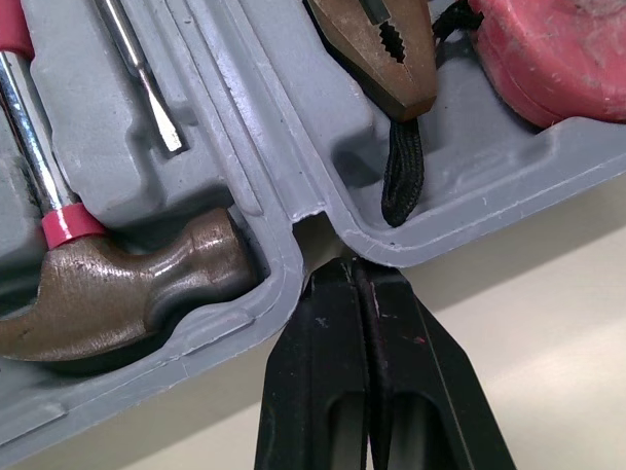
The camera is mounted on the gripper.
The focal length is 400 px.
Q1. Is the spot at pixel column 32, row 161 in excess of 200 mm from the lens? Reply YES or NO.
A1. NO

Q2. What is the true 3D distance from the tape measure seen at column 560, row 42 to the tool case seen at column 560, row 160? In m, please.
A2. 0.024 m

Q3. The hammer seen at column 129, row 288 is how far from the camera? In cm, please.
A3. 8.8 cm

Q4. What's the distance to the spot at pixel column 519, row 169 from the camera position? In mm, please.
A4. 87 mm

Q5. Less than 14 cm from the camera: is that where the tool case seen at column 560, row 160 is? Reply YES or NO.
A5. YES

